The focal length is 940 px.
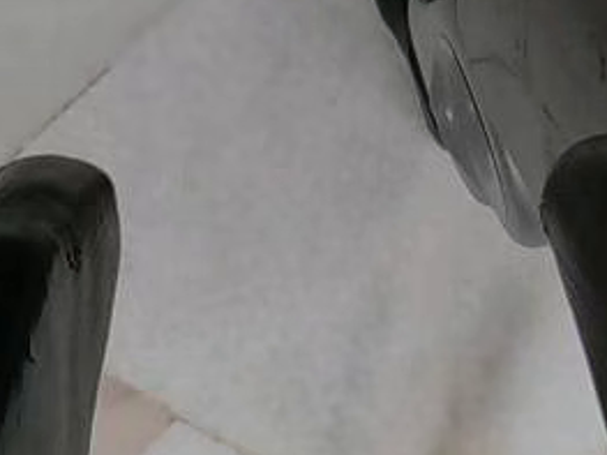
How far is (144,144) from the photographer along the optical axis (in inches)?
25.02

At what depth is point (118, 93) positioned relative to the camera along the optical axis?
0.62 m

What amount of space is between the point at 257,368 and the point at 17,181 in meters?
0.61

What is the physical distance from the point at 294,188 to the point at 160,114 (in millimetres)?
104

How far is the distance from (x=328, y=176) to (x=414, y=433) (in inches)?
8.06

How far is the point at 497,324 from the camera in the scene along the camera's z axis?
26.40 inches

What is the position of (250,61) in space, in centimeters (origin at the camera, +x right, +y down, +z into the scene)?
(-3.6, -11.0, 61.3)

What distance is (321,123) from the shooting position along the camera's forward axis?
62.6cm

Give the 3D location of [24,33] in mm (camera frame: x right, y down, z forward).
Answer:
(-187, -129, 610)

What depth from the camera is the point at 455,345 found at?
67.8cm

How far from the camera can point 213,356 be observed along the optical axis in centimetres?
69.0

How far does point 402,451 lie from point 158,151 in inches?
11.22

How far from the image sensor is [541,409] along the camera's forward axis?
0.69 meters

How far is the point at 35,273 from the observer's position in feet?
0.24

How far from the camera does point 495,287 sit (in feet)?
2.17

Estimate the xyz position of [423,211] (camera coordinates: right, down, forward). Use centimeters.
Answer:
(8.1, -1.2, 64.4)
